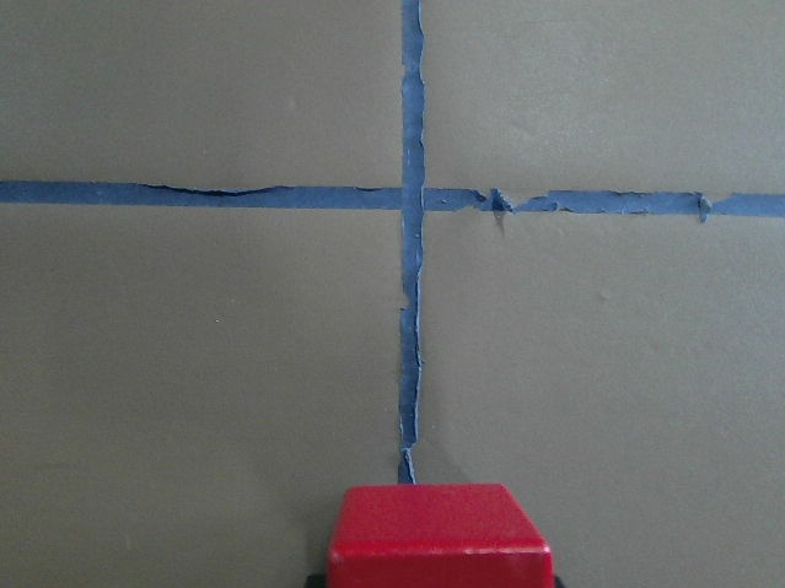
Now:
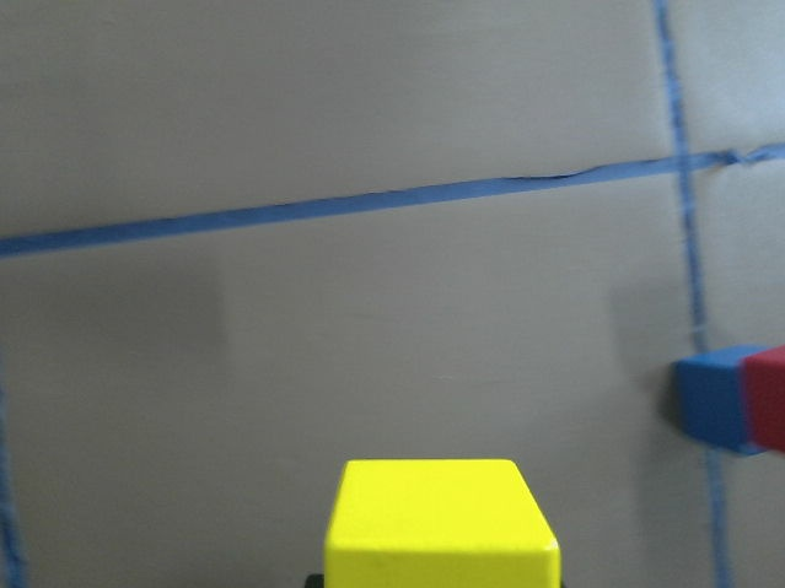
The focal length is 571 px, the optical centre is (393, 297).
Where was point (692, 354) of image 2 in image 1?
[387, 482]
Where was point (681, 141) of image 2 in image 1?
[419, 169]
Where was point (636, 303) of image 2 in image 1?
[306, 389]
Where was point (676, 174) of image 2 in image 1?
[404, 213]
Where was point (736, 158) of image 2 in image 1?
[505, 204]
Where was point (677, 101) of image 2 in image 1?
[421, 114]
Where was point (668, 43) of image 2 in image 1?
[422, 38]
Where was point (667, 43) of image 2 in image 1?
[420, 38]
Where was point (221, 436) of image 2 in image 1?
out of view
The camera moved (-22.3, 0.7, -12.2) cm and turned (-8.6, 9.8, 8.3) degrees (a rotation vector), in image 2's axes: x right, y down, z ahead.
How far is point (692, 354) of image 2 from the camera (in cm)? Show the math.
Same point in image 1: (387, 482)
Lens distortion: small
With the camera's turn undone = (387, 482) rotated by (8.6, -9.8, -8.3) degrees = (311, 399)
Parallax in x = 311 − 692 = -381 px
Pixels from centre = 311 − 393 = -82 px
Depth = (focal length × move right − pixels from centre × move ahead) / parallax = (571 × (-22.3) − (-82) × (-12.2)) / (-381) = (-12733.3 − 1000.4) / (-381) = -13733.7 / (-381) = 36.0 cm
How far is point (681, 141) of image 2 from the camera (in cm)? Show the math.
Same point in image 1: (419, 169)
Lens distortion: small
With the camera's turn undone = (419, 169) rotated by (8.6, -9.8, -8.3) degrees = (294, 78)
Parallax in x = 294 − 681 = -387 px
Pixels from centre = 294 − 393 = -99 px
Depth = (focal length × move right − pixels from centre × move ahead) / parallax = (571 × (-22.3) − (-99) × (-12.2)) / (-387) = (-12733.3 − 1207.8) / (-387) = -13941.1 / (-387) = 36.0 cm
